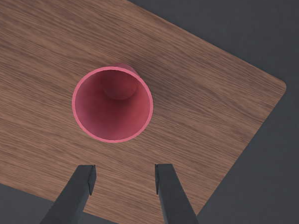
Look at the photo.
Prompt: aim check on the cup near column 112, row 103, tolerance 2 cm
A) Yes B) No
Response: B) No

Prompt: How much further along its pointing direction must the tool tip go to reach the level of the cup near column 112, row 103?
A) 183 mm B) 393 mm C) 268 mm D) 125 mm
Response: A) 183 mm

